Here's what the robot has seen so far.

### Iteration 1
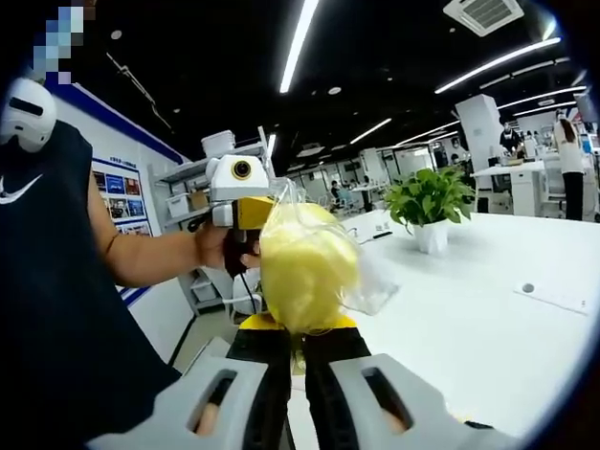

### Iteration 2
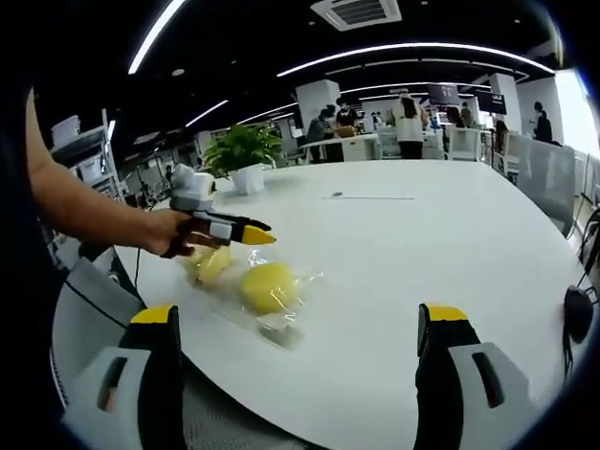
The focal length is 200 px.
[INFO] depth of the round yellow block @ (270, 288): 0.26 m
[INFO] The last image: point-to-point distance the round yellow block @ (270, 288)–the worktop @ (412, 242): 0.27 m
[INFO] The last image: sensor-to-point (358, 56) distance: 3.29 m
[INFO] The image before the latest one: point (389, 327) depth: 0.40 m
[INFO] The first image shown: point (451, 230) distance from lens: 0.76 m
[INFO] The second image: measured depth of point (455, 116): 1.71 m
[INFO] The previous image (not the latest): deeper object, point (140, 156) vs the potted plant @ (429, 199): point (140, 156)
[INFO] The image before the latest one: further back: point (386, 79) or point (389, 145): point (389, 145)
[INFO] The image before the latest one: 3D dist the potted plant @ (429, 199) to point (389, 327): 0.42 m
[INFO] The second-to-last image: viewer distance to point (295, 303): 0.08 m
